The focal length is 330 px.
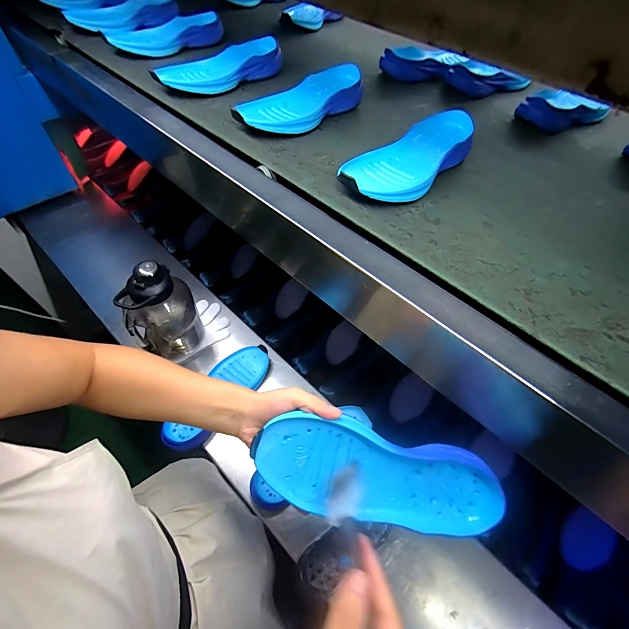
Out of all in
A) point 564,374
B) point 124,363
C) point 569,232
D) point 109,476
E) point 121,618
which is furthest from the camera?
point 569,232

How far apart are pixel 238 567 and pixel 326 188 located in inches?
18.86

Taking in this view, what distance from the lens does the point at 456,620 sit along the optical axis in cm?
49.0

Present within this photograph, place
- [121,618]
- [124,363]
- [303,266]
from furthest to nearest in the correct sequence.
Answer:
1. [303,266]
2. [124,363]
3. [121,618]

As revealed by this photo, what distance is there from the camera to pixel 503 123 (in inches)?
22.51

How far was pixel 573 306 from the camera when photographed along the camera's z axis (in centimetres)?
33.5

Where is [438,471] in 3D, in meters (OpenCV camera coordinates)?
(0.129, 0.163, 0.338)

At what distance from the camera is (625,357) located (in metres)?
0.301

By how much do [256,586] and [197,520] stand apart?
0.109m

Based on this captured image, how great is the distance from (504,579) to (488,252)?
525 mm

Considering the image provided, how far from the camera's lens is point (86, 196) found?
36.79 inches

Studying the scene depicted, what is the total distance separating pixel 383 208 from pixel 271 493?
0.486 m

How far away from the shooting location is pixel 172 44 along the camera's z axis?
596mm

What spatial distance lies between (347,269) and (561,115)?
1.503 feet

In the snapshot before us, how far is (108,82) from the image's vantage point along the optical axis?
20.81 inches

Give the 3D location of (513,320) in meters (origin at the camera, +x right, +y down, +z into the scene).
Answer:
(0.195, 0.006, 0.320)

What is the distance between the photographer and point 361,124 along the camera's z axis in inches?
20.87

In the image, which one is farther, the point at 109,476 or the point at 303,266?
the point at 303,266

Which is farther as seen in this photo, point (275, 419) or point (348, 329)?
point (348, 329)

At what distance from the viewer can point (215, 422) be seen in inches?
13.64

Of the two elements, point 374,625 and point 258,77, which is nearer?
point 374,625

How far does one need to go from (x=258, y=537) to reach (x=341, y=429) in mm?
267

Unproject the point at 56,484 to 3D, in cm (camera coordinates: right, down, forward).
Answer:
(-15.6, 10.2, 19.6)
